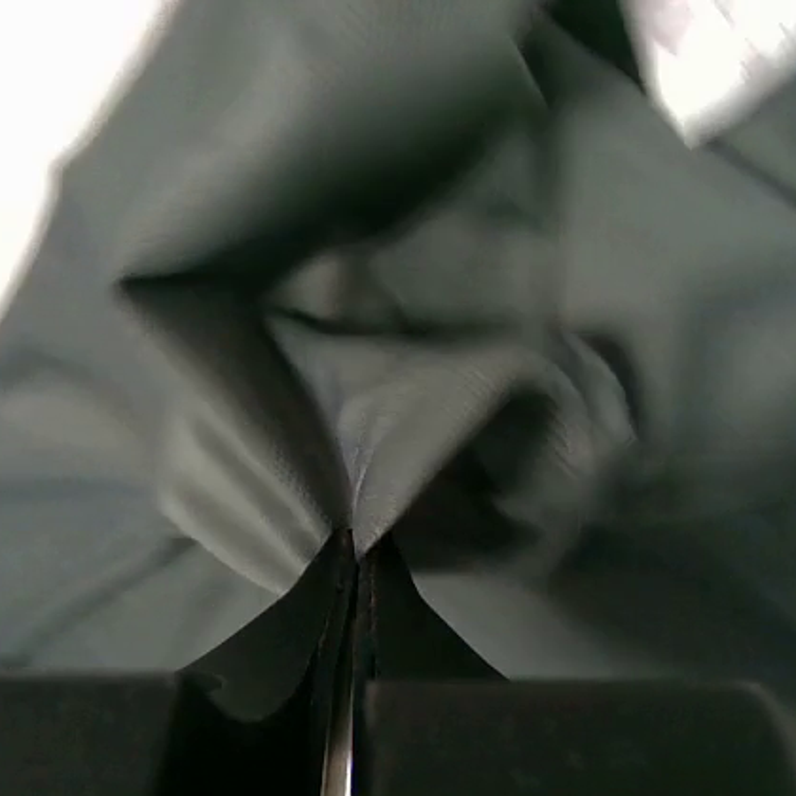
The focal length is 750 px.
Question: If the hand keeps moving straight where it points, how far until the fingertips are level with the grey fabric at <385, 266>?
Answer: 6.8 cm

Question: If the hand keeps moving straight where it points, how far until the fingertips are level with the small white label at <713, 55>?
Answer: 4.5 cm

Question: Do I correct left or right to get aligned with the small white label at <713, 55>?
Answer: right

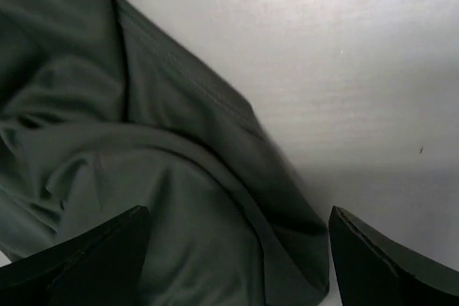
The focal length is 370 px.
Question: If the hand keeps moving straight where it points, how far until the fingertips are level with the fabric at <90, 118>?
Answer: 6.7 cm

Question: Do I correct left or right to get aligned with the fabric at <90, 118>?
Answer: left

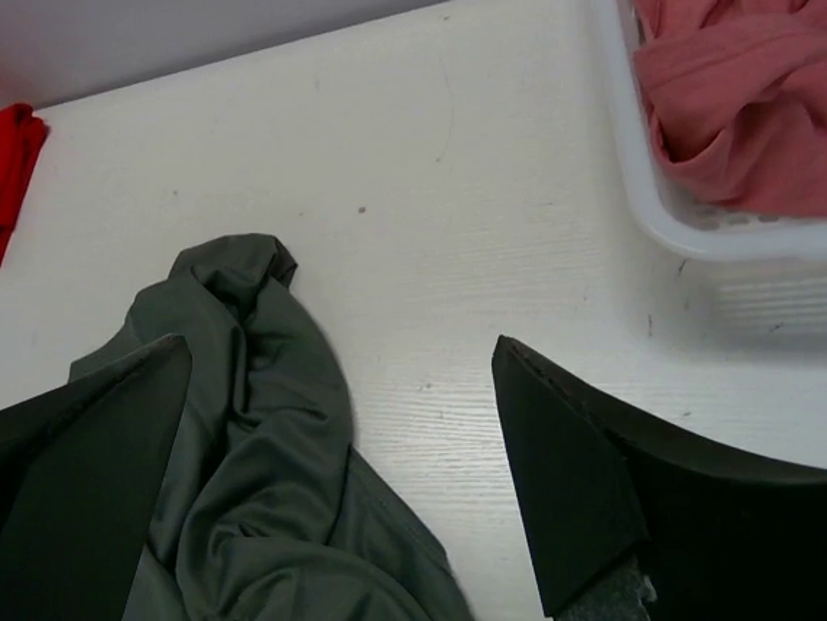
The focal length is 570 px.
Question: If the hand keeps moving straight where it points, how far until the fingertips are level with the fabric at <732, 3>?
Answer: 31.0 cm

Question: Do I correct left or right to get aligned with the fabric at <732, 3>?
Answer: right

